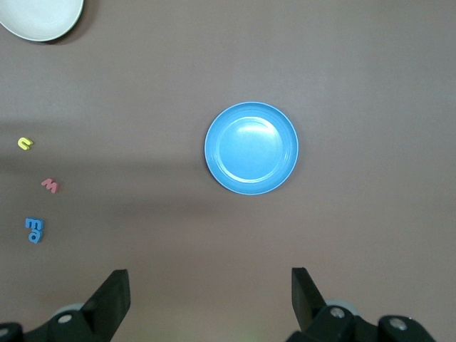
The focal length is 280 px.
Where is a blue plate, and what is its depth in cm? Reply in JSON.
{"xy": [251, 146], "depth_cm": 59.7}
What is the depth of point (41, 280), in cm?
66.9
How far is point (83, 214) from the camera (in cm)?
63.8
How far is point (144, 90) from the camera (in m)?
0.590
